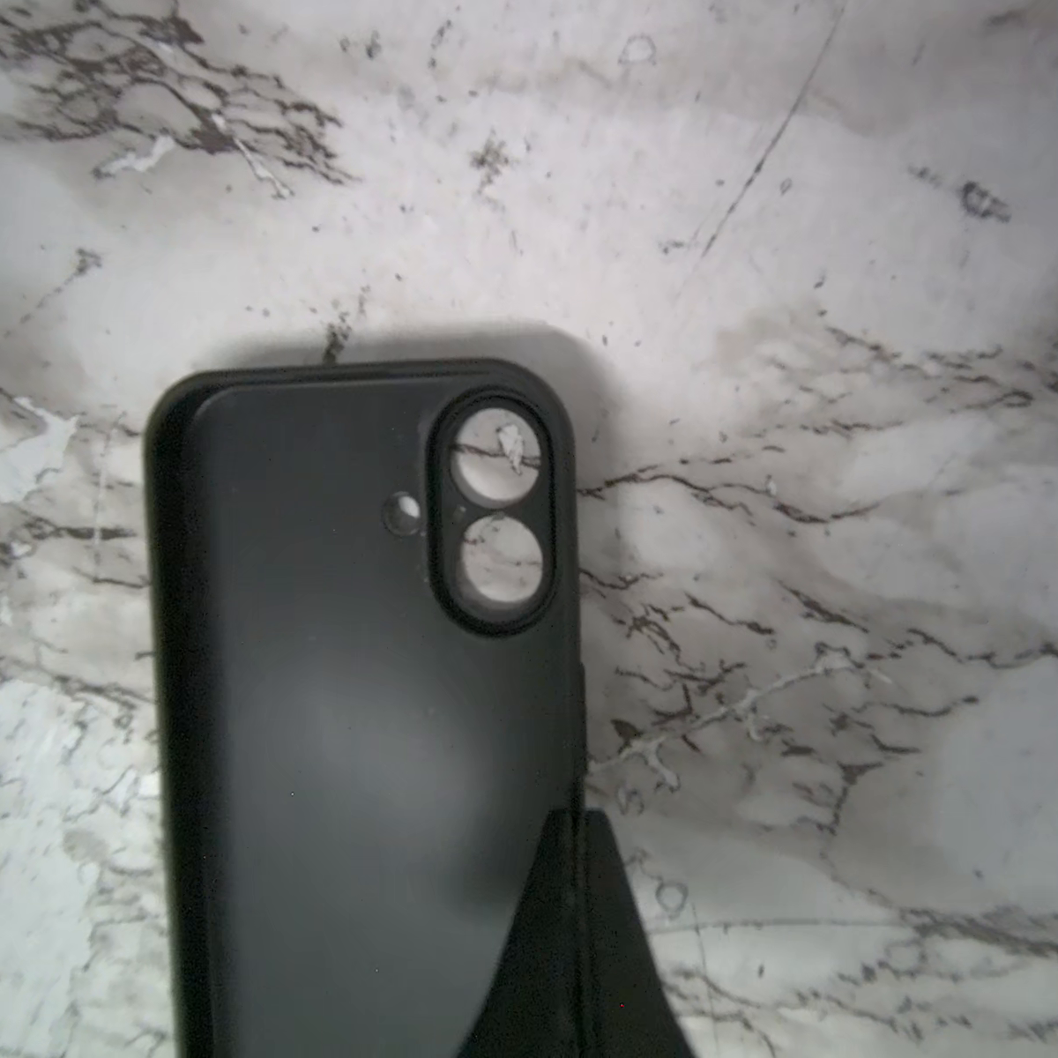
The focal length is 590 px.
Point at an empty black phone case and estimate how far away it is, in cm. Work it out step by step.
Pixel: (354, 733)
Endpoints: (161, 730), (585, 706)
Size in pixels = √((585 − 161)² + (730 − 706)²) = 425 px
True size ≈ 7.8 cm
Distance from the camera = focal length × true size ÷ size in pixels = 590 × 7.8 ÷ 425 = 10.8 cm
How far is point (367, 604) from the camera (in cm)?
10.8
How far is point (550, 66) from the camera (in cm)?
10.4
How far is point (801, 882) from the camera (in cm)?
10.8
